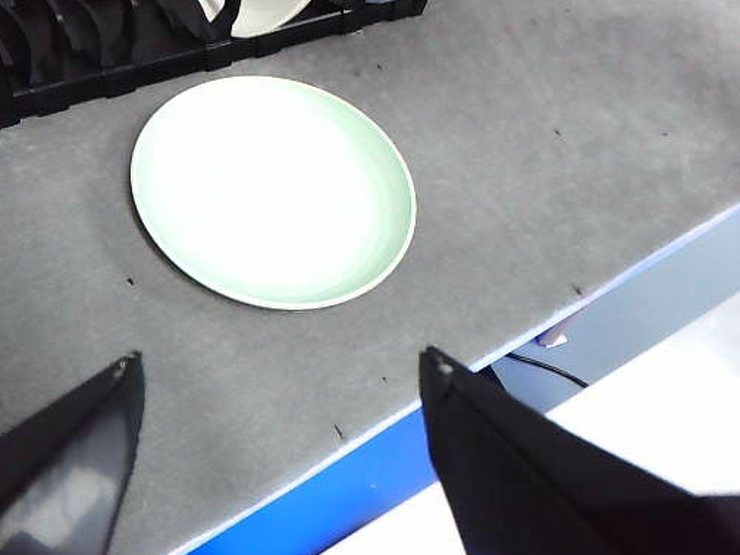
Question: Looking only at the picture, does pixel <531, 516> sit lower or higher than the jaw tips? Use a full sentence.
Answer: Pixel <531, 516> is lower in the picture.

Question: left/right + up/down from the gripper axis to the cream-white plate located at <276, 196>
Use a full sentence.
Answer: To line the gripper up with the cream-white plate located at <276, 196> in its own frame, it should move 0.4 centimetres to the left and 6.8 centimetres down.

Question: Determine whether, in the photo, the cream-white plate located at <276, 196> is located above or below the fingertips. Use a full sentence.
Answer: The cream-white plate located at <276, 196> appears above the fingertips in the photo.

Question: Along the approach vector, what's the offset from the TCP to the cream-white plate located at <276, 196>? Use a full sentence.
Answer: Depth-wise, along the approach, the cream-white plate located at <276, 196> lies in front of the fingers by 34.4 centimetres.

